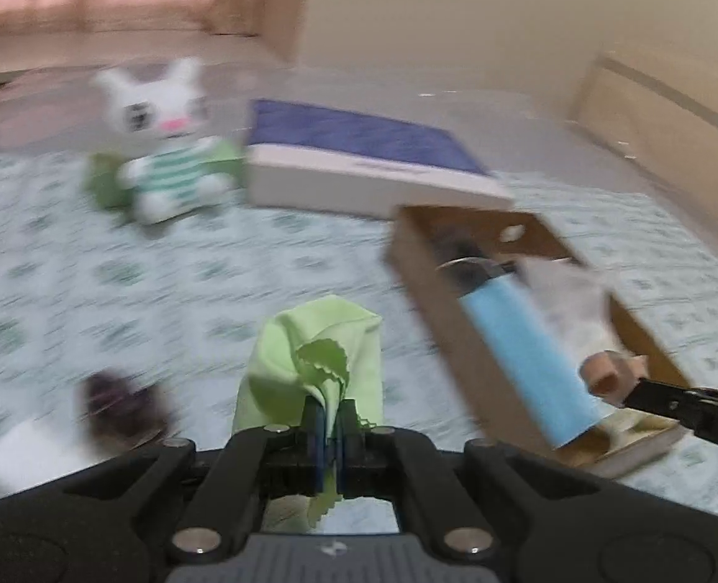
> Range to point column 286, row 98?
92.5 centimeters
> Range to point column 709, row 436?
16.7 centimeters
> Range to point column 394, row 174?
56.9 centimeters
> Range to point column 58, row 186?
47.2 centimeters
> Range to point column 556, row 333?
38.0 centimeters
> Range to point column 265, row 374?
14.6 centimeters
